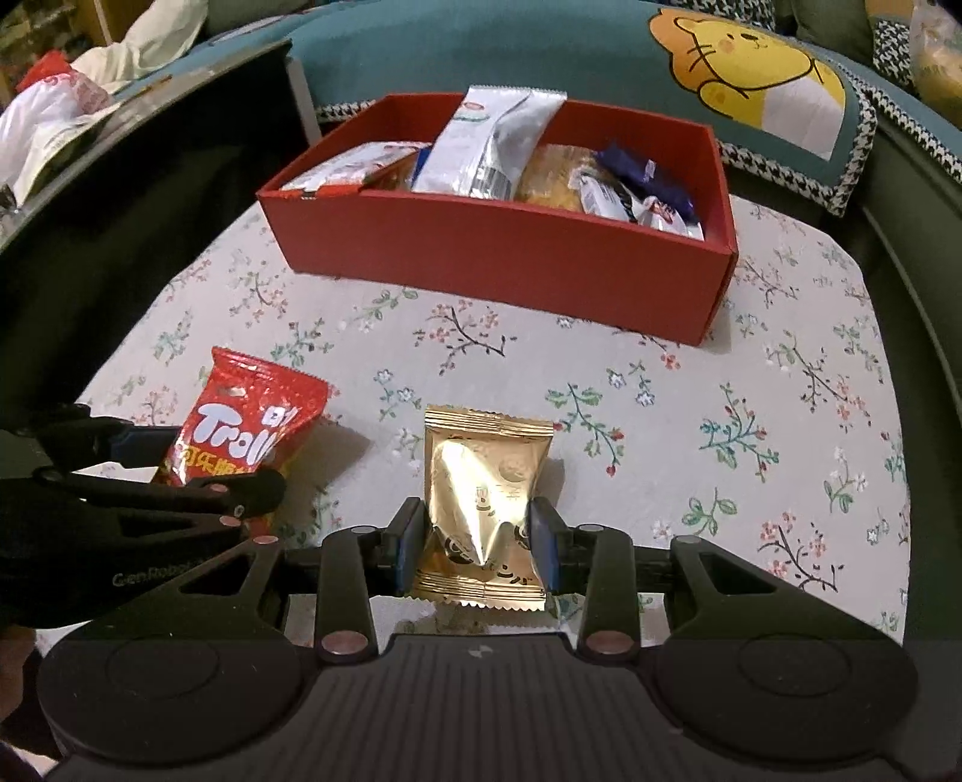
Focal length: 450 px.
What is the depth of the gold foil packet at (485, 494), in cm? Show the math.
Real size ≈ 6.6 cm
Edges: (477, 605), (492, 413)
Size in pixels = √((492 - 477)² + (605 - 413)²) = 193 px
Distance = focal length · real size / size in pixels = 450 · 6.6 / 193 = 15.4 cm
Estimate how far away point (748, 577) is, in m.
0.068
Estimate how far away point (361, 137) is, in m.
0.320
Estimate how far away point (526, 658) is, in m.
0.053
